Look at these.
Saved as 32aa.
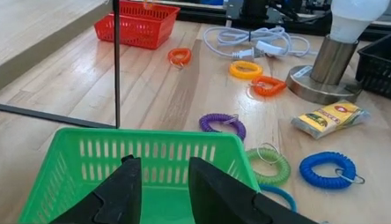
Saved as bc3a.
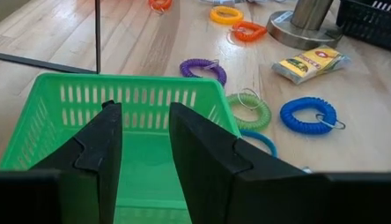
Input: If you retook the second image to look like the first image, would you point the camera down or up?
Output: up
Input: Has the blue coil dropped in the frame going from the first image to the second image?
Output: no
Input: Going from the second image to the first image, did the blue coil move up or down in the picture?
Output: down
